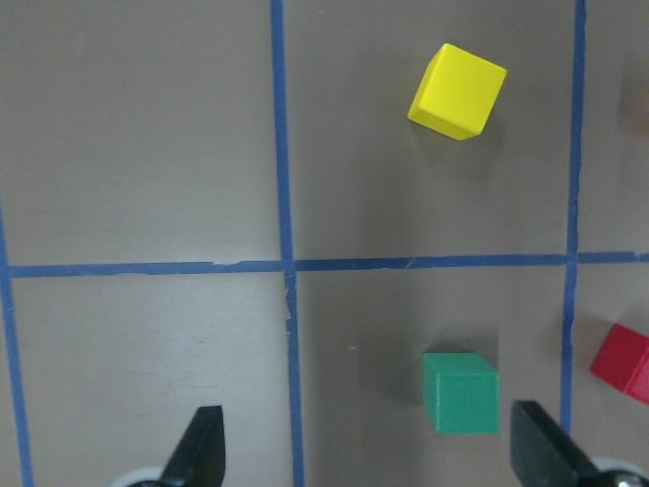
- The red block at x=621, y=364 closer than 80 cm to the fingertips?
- yes
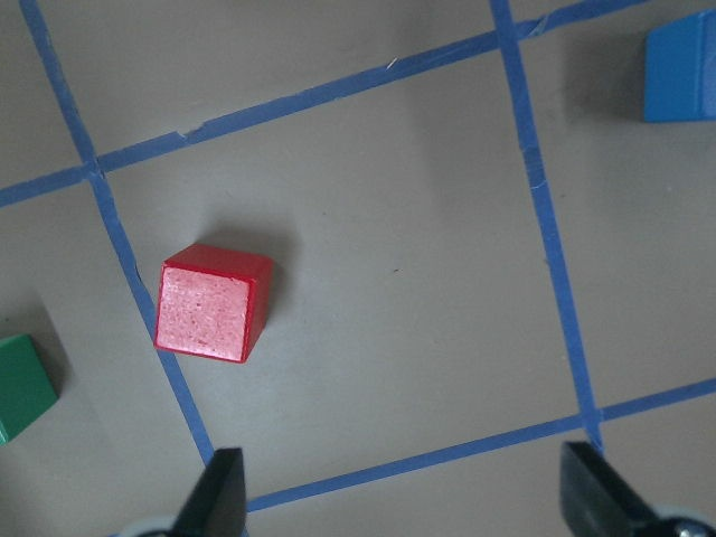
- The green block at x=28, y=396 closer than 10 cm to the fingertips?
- no
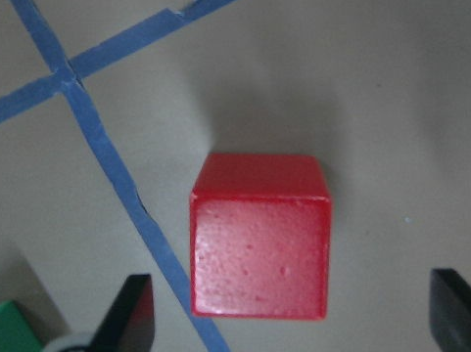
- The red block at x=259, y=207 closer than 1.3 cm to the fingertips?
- no
